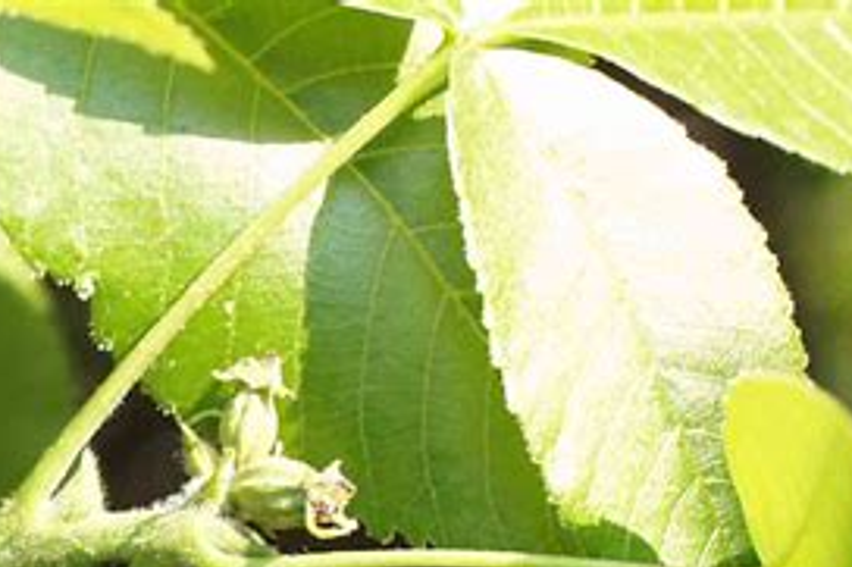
the immature nut near (292, 496) grip opening (m) = 0.006
the immature nut near (292, 496) span (m) = 0.011
the leaf stalk near (217, 280) overall length (m) = 0.060
the leaf stalk near (217, 280) to the immature nut near (292, 496) dist (m) = 0.024
the flower cluster near (264, 462) long side (m) = 0.018
